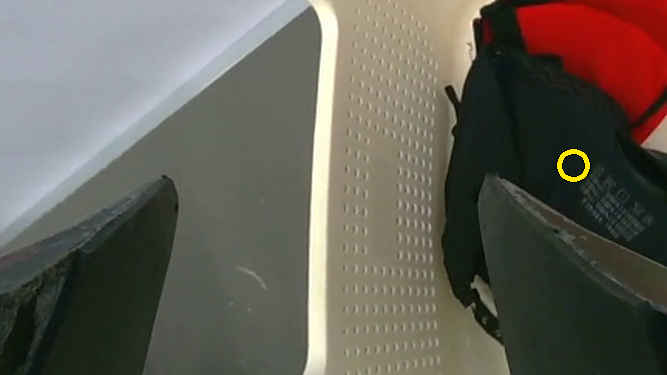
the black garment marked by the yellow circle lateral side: Right.
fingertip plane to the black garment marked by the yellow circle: 0.122 metres.
